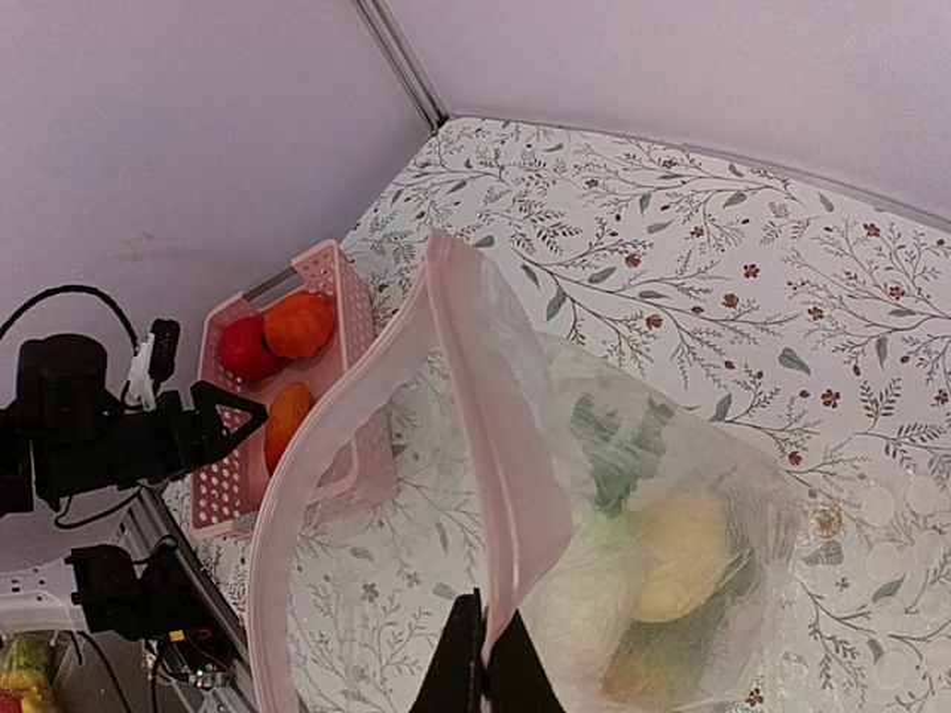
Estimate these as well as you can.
Query: What's the orange pumpkin at 299,323's width? (in centimetres) Format: JSON
Result: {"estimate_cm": 8.2}
Query: Let me know the depth of the pink basket. (in centimetres) Format: JSON
Result: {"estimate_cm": 48.9}
Query: Tell me the distance from the camera to the orange pumpkin at 299,323. (in centimetres) Format: JSON
Result: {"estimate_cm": 53.7}
Query: distance between the orange pumpkin at 299,323 and the pink basket at 229,489? (in centimetres) Format: JSON
Result: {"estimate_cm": 20.0}
